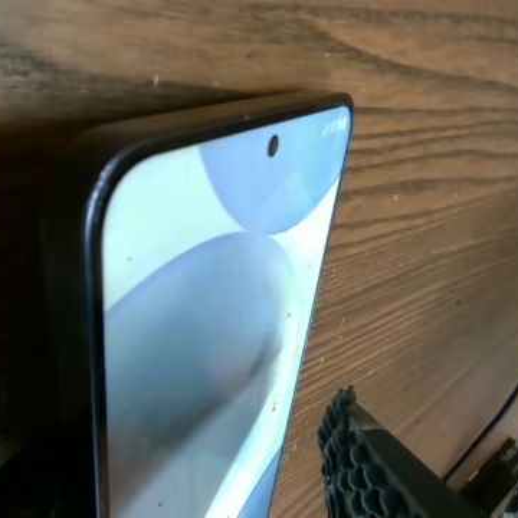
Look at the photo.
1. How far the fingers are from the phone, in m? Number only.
0.049
